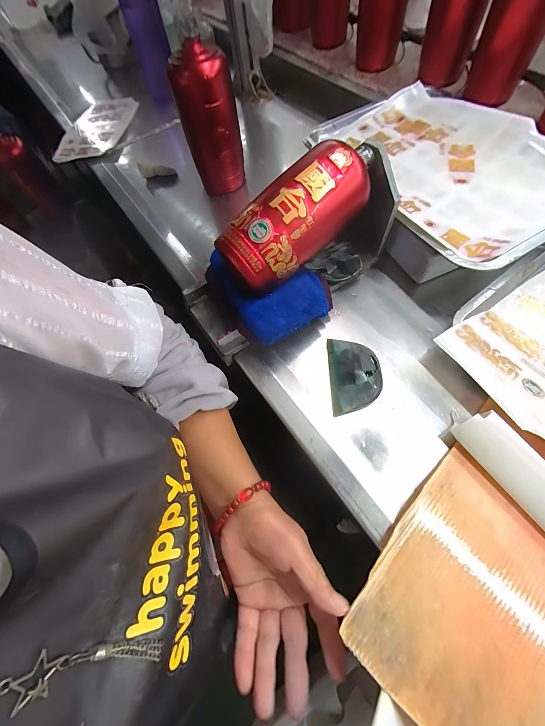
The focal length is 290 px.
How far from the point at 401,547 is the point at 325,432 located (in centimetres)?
11.7

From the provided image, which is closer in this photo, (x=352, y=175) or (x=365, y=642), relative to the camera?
(x=365, y=642)

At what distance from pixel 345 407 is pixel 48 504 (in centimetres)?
25.4

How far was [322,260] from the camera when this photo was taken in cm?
38.3

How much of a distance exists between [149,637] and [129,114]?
0.901 meters

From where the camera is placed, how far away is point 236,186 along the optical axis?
49.0 centimetres

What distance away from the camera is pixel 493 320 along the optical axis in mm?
336

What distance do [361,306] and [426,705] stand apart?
0.355m

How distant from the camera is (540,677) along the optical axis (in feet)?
0.665

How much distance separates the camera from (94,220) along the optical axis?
2.886ft

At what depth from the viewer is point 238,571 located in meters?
0.264

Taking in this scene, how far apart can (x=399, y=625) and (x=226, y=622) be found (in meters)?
0.141

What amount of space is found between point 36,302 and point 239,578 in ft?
0.898

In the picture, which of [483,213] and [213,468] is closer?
[213,468]

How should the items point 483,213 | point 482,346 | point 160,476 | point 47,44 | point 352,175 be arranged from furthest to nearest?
point 47,44 > point 483,213 > point 482,346 > point 352,175 > point 160,476

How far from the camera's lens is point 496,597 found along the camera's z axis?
0.223 m

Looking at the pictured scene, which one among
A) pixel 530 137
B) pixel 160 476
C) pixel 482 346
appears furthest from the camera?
pixel 530 137

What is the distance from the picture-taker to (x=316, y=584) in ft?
0.755

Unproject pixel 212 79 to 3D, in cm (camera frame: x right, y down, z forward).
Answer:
(-7.7, -36.6, 37.2)

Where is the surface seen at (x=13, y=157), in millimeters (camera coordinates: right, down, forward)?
(-641, -508, 712)

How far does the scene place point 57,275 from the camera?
19.6cm

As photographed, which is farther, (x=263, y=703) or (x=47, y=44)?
(x=47, y=44)

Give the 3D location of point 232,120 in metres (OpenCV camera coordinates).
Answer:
(-0.057, -0.351, 0.416)
